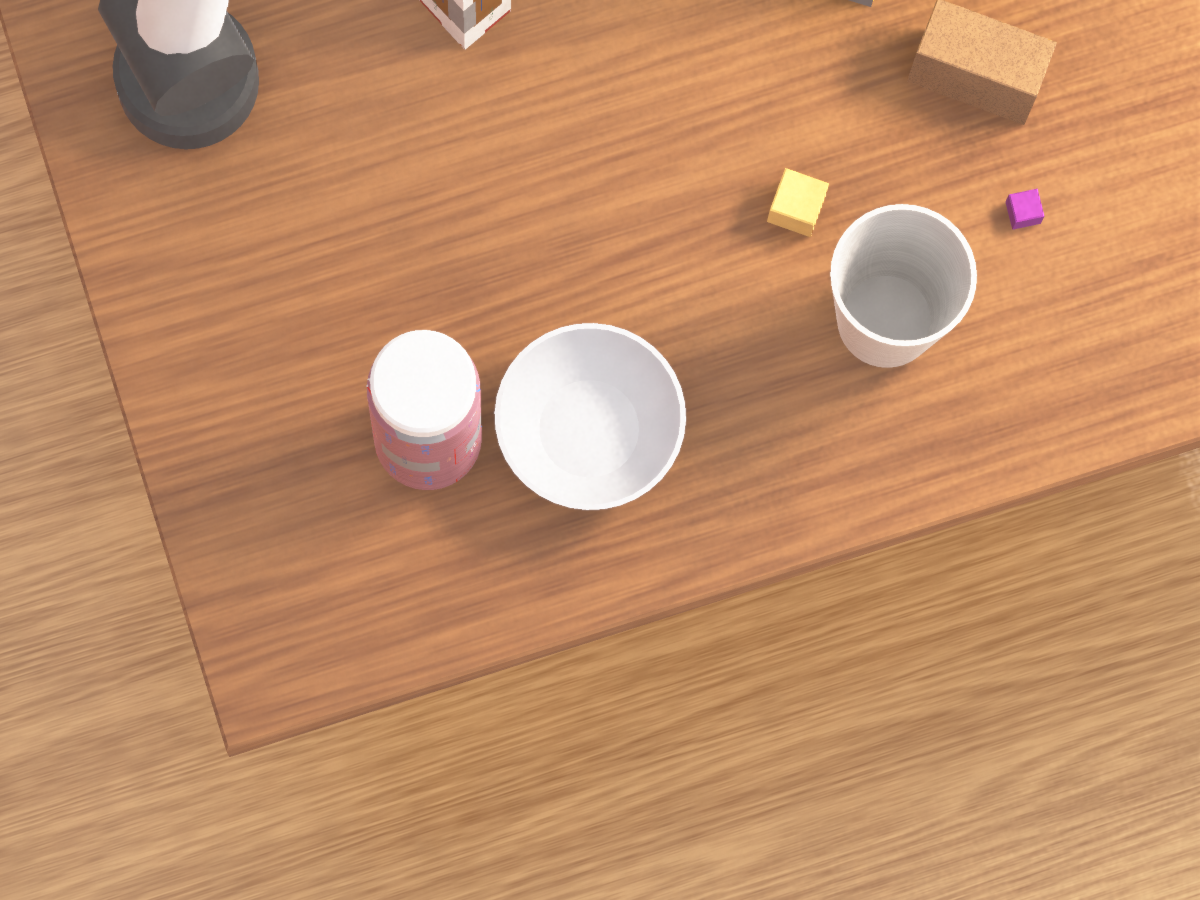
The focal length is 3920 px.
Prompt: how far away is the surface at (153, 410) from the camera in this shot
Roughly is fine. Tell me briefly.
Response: About 2.3 m from the camera.

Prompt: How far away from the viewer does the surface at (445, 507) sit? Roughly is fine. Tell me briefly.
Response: Maybe 2.2 m.

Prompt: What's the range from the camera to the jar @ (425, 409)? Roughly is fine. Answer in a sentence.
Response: It's about 2.1 m away.

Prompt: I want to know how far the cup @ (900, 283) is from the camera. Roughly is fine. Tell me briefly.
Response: 2.3 m or so.

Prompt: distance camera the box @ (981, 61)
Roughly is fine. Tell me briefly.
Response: Roughly 2.3 m from the viewpoint.

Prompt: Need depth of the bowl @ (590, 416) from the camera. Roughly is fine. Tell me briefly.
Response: 2.3 m or so.

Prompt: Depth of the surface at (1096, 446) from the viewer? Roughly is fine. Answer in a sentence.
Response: The camera is 2.3 m from the surface at (1096, 446).

